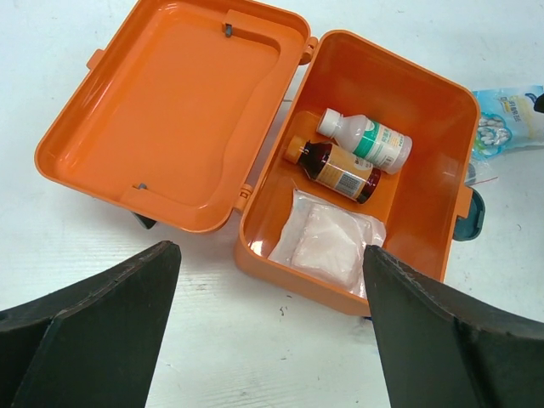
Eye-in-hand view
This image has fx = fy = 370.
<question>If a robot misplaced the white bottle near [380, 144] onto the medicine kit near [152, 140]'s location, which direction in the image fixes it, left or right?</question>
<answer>Right.</answer>
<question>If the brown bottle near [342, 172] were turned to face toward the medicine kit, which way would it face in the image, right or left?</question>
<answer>Left.</answer>
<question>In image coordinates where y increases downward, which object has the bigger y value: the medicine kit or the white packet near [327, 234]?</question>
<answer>The white packet.</answer>
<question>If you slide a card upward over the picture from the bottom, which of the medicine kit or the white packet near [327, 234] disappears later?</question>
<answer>The medicine kit.</answer>
